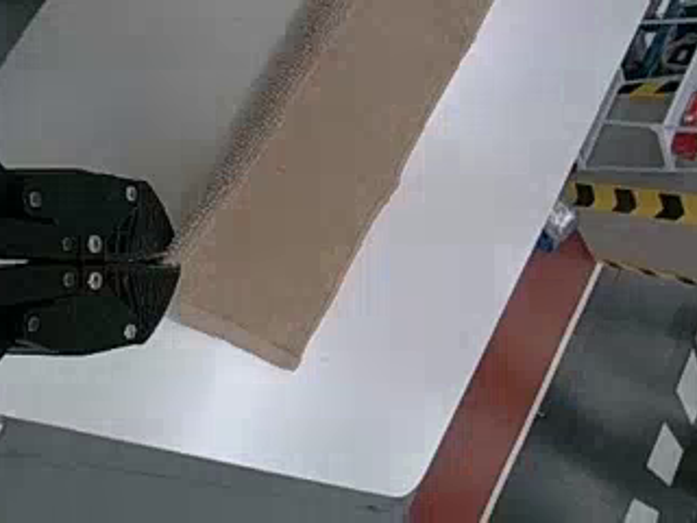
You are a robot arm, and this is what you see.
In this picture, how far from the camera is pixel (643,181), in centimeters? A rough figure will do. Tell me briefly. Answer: The depth of pixel (643,181) is 219 centimeters.
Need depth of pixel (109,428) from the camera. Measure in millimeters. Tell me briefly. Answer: Along the camera's viewing axis, pixel (109,428) is 332 millimeters out.
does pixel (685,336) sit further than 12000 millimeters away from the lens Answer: no
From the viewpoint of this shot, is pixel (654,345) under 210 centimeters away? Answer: no
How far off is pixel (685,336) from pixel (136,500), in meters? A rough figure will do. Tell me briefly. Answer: Between pixel (136,500) and pixel (685,336), the distance is 5.95 meters.
